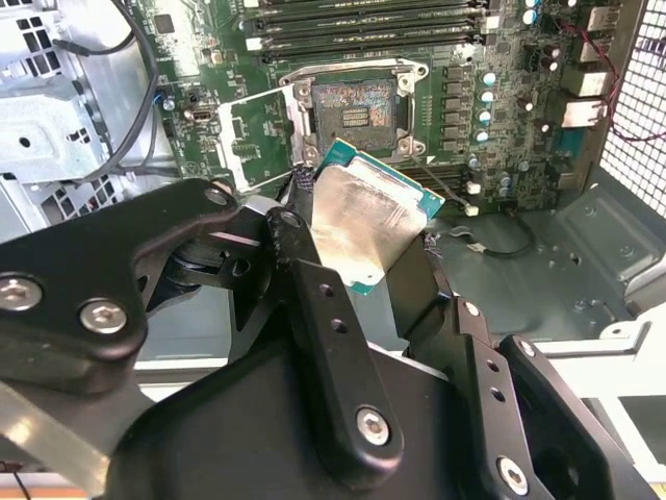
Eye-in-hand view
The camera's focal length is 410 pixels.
Query: Roughly how far is the surface at (x=610, y=142) from the surface at (x=208, y=345) in the actual scene in centimetres? Round it. Just the number.
Result: 28
Query: Distance of the surface at (x=208, y=345) from the lens in centimetres? Round it. Just the number.
Result: 24
Query: How much distance separates the camera from the surface at (x=346, y=421) in centimetres? Round it. Just the number.
Result: 6
Query: Need depth of the surface at (x=610, y=142) from the camera. (Unit: centimetres) Round it. Just the number.
Result: 27
Query: What is the depth value of the surface at (x=610, y=22) in centimetres? Round it. Just the number.
Result: 25
